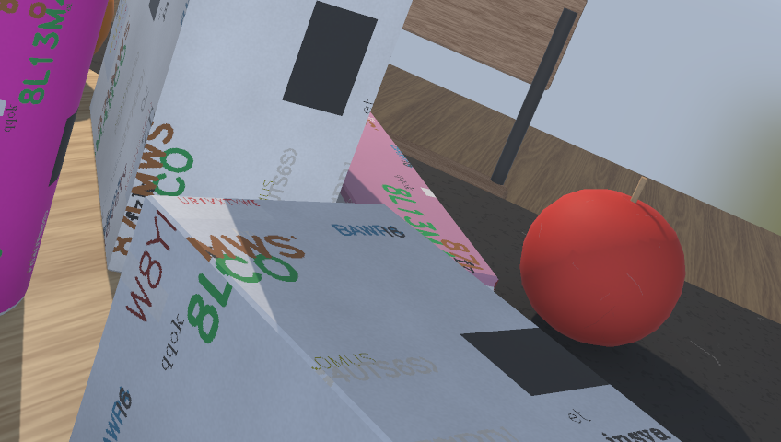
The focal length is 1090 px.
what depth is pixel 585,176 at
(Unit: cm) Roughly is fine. 436 cm.
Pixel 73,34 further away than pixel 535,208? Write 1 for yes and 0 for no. 0
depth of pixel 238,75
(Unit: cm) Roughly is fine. 33 cm.
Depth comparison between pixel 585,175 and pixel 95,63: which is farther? Pixel 585,175.
